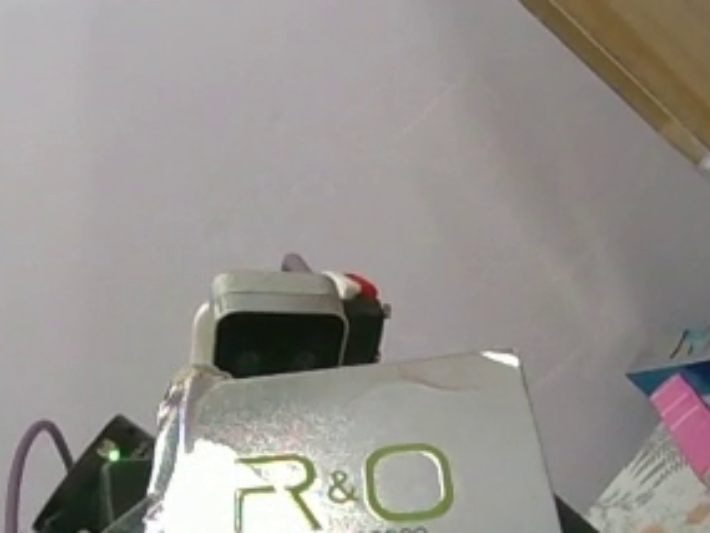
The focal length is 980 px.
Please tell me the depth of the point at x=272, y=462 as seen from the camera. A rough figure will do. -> About 11 cm.
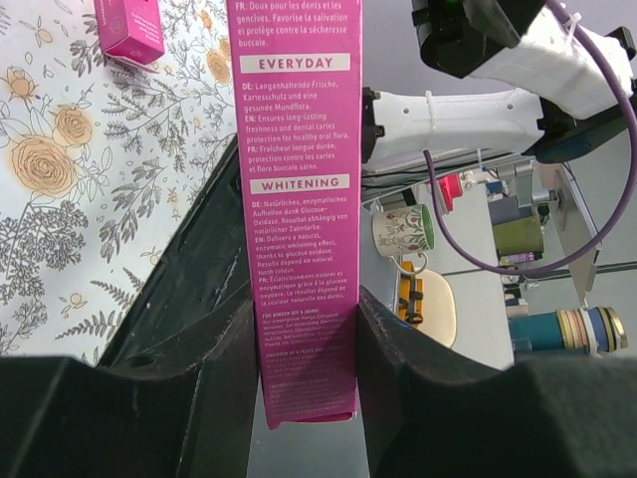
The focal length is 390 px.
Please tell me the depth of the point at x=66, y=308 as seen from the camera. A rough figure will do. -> About 25 cm.
